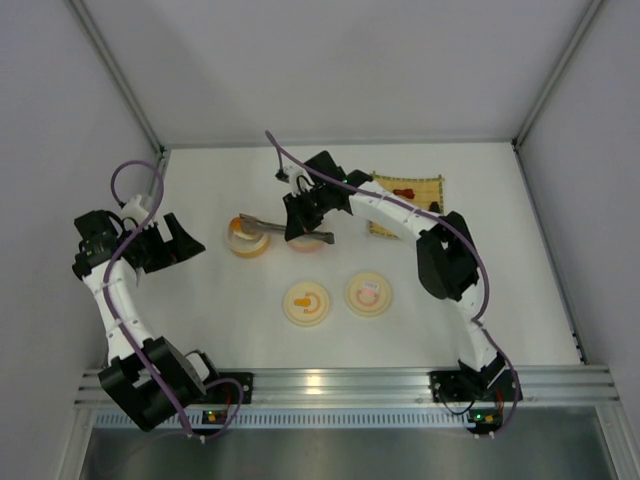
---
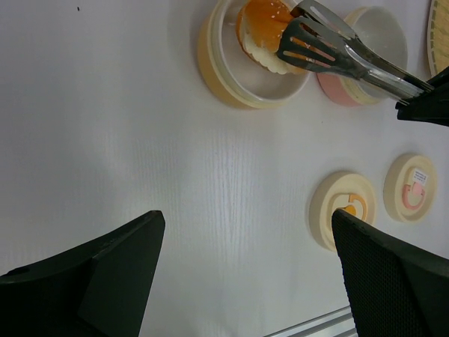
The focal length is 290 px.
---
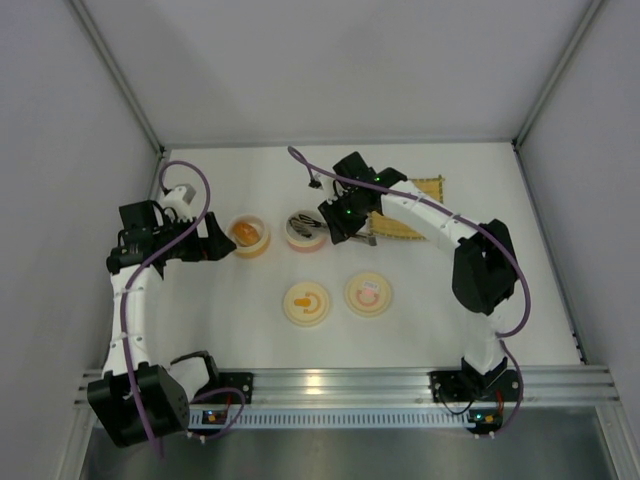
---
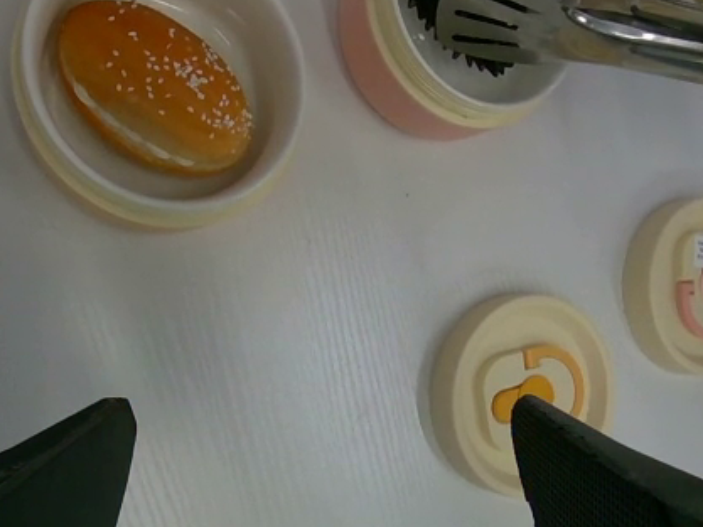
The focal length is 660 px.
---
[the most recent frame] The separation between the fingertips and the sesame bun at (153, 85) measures 156 mm.
